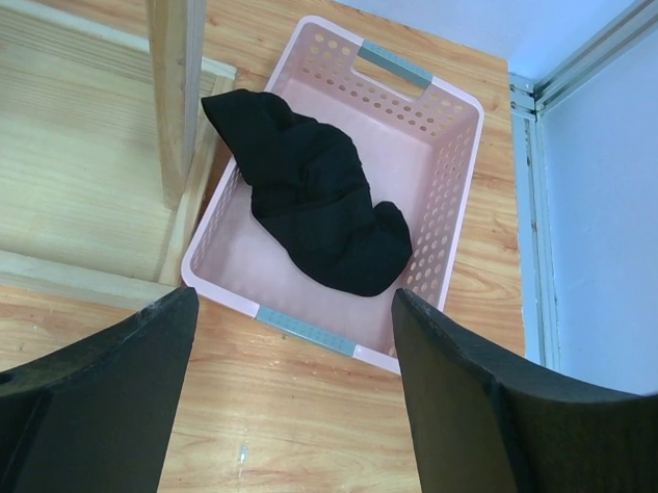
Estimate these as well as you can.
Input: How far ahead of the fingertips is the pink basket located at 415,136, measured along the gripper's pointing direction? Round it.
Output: I'd say 35 centimeters.
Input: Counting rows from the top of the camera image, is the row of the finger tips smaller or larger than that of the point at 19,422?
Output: The row number is smaller for the finger tips.
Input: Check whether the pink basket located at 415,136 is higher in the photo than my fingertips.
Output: Yes.
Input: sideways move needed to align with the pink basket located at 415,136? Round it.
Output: That's 13 centimeters to the right.
